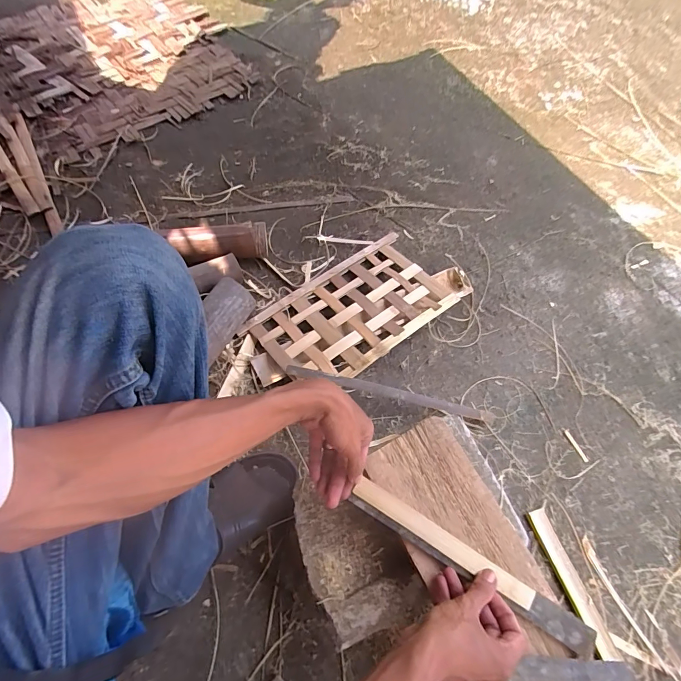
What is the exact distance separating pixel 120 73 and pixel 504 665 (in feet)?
4.82

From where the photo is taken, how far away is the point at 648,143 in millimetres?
1042

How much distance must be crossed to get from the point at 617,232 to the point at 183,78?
47.19 inches

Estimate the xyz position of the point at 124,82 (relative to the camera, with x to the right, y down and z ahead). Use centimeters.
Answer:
(-58.9, -70.5, 105.2)

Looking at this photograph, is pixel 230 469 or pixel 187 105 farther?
pixel 187 105

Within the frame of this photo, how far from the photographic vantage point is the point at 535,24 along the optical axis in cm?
129.1

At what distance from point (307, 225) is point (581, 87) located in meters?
0.97

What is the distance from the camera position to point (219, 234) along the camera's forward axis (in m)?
0.77

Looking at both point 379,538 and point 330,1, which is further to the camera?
point 330,1

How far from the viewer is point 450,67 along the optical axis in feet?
3.86

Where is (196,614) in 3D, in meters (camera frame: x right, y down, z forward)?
(-0.198, 0.377, 0.529)

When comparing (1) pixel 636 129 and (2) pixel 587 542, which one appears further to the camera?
(1) pixel 636 129

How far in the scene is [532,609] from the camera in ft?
1.39

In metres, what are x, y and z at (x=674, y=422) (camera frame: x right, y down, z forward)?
(0.598, 0.147, 0.691)

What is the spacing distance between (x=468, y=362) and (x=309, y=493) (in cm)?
39.1

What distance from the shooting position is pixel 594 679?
0.41 m

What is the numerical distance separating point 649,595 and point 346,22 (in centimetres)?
163.0

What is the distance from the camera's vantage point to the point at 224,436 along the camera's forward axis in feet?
1.07

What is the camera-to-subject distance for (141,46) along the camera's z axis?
43.77 inches

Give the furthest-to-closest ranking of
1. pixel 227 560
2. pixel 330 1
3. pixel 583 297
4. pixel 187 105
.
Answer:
pixel 330 1 > pixel 187 105 > pixel 583 297 > pixel 227 560

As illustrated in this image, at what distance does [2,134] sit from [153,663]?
3.743ft

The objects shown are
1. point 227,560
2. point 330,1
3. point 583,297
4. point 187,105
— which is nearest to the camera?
point 227,560

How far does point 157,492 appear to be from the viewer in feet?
0.96
